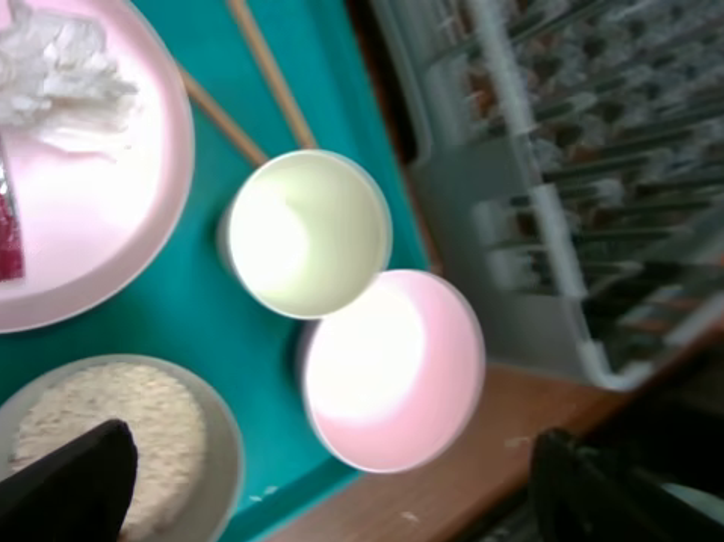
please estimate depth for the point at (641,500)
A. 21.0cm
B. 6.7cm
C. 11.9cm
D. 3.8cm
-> B. 6.7cm
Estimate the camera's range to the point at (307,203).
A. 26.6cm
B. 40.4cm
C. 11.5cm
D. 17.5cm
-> A. 26.6cm
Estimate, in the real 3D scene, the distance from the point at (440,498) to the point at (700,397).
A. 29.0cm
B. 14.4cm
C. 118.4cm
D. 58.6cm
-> A. 29.0cm
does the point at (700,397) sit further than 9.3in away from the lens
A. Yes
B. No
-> A. Yes
